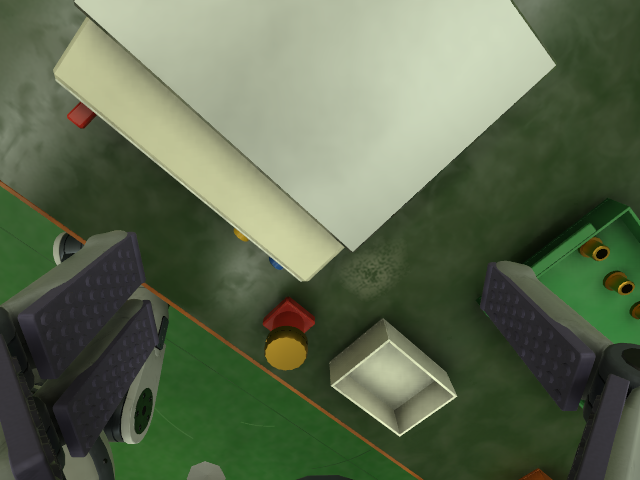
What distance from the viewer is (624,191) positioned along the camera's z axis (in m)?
0.39

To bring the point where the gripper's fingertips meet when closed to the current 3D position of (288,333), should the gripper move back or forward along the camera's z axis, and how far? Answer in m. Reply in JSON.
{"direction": "forward", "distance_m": 0.246}

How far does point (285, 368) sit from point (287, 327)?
43 mm

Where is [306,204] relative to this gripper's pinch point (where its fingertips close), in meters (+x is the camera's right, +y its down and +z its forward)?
(-0.010, -0.045, 0.164)

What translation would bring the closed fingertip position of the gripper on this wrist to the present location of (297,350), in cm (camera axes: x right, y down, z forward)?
(-2.2, 9.4, 24.8)

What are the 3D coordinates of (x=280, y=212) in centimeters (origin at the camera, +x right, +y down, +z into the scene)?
(-3.4, -2.3, 32.2)

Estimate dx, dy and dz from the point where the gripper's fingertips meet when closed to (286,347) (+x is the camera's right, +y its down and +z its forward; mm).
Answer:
(-33, 91, 247)

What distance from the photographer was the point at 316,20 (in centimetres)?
24.7

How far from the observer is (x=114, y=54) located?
272mm

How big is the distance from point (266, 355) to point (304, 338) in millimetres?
43

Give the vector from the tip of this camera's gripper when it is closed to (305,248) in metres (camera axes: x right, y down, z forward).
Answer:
(-0.012, -0.009, 0.203)

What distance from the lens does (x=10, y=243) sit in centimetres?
125.8

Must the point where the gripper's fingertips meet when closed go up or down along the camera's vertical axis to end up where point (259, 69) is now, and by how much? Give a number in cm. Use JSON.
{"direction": "up", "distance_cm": 13.4}

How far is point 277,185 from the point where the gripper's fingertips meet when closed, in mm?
172

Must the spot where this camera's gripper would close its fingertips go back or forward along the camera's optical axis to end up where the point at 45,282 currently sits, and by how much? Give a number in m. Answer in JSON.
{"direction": "back", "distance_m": 0.041}

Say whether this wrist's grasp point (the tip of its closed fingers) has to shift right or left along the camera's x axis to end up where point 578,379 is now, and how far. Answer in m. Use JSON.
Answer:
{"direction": "right", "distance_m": 0.062}

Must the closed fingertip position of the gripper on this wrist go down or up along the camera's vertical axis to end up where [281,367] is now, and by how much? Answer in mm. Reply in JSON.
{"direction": "down", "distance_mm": 114}

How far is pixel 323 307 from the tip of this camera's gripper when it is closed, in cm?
31.1

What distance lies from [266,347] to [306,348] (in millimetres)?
40

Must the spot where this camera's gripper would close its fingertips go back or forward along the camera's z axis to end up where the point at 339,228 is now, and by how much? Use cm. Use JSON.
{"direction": "forward", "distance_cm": 17.2}
